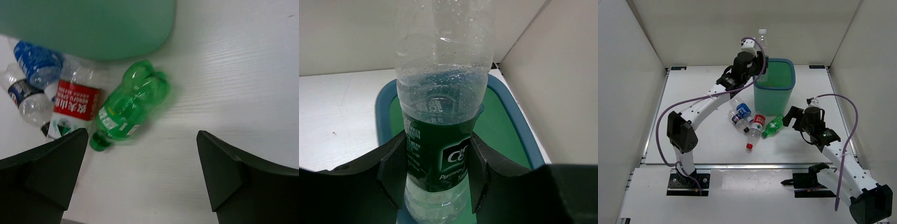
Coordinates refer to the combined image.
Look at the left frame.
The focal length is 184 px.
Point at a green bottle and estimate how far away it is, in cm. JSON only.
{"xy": [131, 105], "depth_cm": 23.0}
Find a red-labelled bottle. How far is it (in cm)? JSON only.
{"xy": [75, 105], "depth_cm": 27.3}
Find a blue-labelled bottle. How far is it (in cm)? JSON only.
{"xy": [35, 58], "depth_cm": 31.5}
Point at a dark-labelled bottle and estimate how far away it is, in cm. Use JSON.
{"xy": [21, 93], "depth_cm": 32.6}
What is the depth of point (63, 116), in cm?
27.4
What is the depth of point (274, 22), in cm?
21.7
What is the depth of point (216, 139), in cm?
12.1
